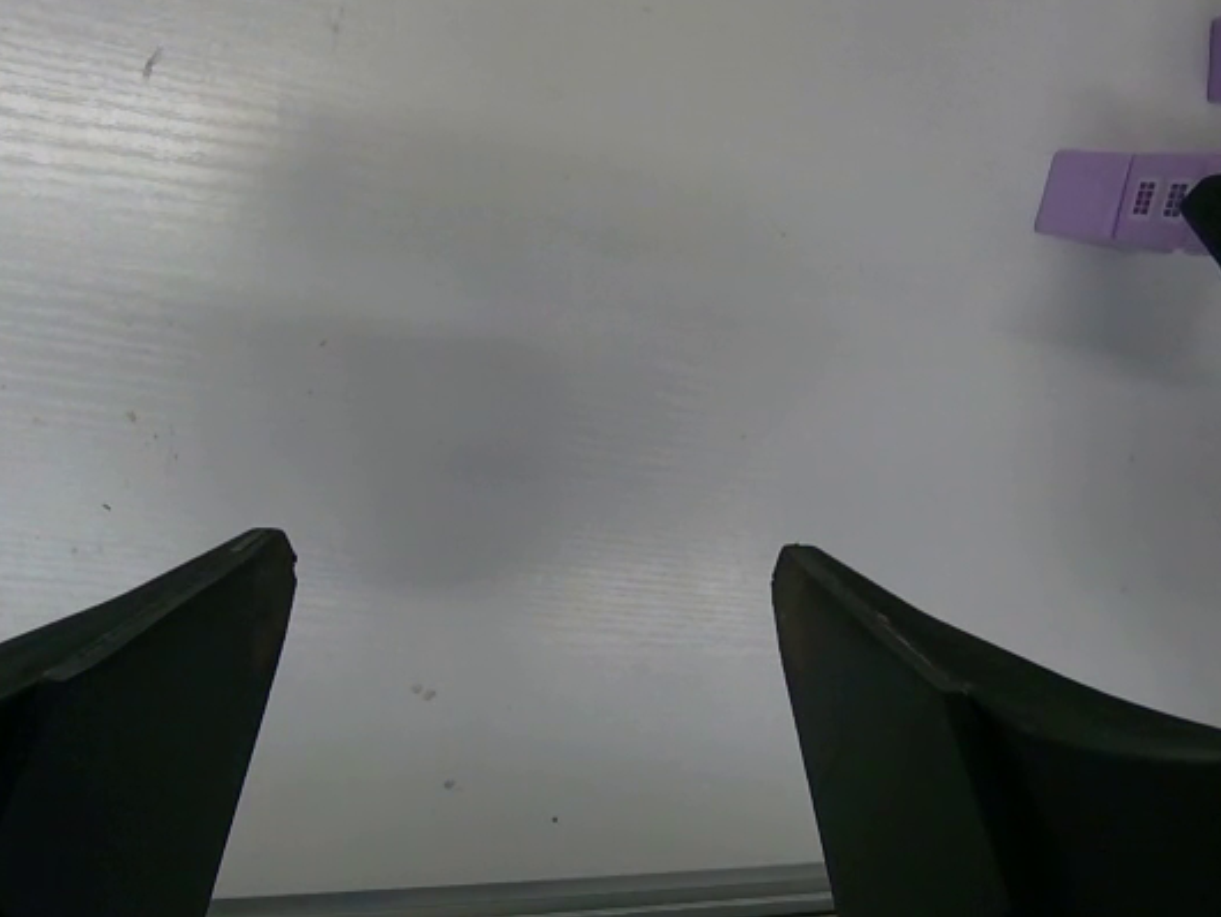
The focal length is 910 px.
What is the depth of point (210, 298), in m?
0.259
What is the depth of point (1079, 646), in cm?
40.1
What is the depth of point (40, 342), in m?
0.250
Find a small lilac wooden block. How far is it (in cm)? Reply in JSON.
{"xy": [1109, 199], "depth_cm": 31.2}
